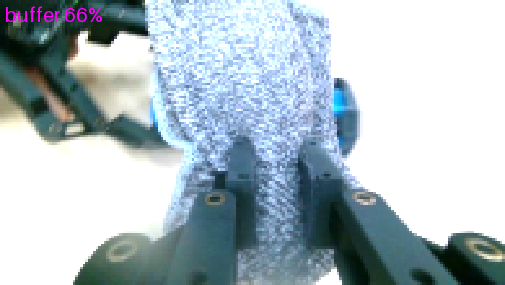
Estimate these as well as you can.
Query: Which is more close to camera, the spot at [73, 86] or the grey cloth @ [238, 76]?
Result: The grey cloth @ [238, 76] is closer.
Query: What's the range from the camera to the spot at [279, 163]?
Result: About 9.1 cm from the camera.
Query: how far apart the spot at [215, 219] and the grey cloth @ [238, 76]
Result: Somewhere around 5.6 cm.
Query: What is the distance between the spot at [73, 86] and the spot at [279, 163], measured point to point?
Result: Around 13.3 cm.
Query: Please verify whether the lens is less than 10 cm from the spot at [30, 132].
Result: No.
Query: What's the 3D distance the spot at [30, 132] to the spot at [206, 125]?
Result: My estimate is 18.9 cm.
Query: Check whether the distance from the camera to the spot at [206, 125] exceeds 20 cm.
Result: No.
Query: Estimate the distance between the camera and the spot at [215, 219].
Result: It's roughly 5.9 cm from the lens.
